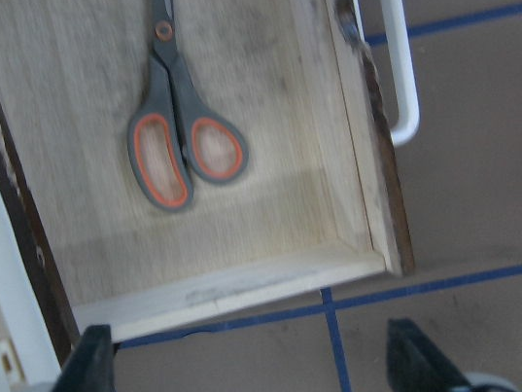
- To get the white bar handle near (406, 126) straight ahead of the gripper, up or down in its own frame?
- up
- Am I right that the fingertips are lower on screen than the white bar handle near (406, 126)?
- yes
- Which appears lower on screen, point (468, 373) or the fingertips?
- point (468, 373)
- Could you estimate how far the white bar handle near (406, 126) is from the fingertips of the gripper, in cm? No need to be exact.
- 18 cm
